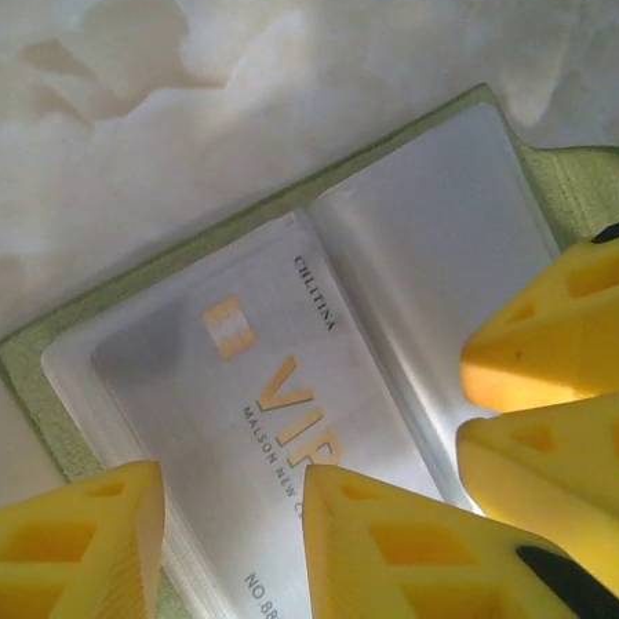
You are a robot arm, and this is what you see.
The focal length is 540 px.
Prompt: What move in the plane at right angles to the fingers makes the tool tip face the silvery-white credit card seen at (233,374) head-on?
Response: Depth aside, aligning with the silvery-white credit card seen at (233,374) needs a move of 0.0 cm left and 0.6 cm up.

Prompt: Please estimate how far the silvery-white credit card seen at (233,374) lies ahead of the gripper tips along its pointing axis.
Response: Looking down the gripper's axis, the fingertips are behind the silvery-white credit card seen at (233,374) by 2.7 cm.

